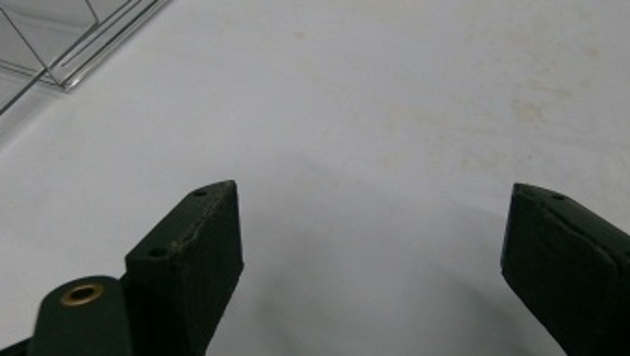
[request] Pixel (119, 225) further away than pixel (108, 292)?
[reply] Yes.
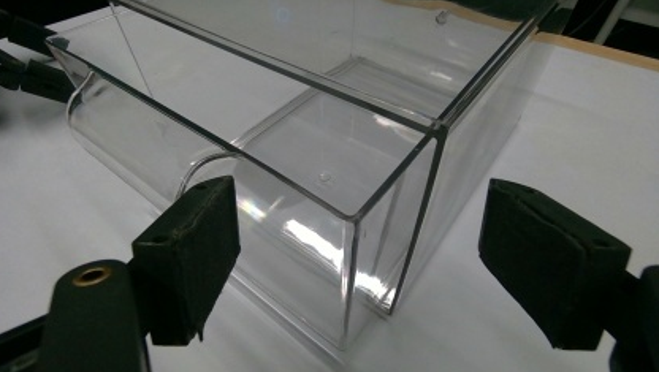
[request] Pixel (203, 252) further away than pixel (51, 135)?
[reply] No.
